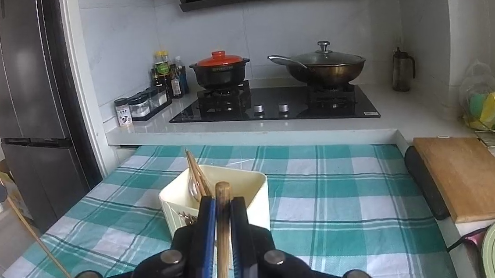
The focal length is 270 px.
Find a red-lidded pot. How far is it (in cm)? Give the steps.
Position in the image: (219, 71)
Edges: (195, 74), (245, 63)
Apparent size = sqrt((245 - 195)^2 + (74 - 63)^2) = 51 px
Physical size ≈ 20.7 cm
Depth = focal length * physical size / apparent size = 270 * 20.7 / 51 = 109.6 cm
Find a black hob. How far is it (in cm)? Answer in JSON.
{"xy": [238, 103], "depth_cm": 105.9}
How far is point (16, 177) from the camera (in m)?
1.375
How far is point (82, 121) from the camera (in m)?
0.931
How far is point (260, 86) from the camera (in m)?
1.316
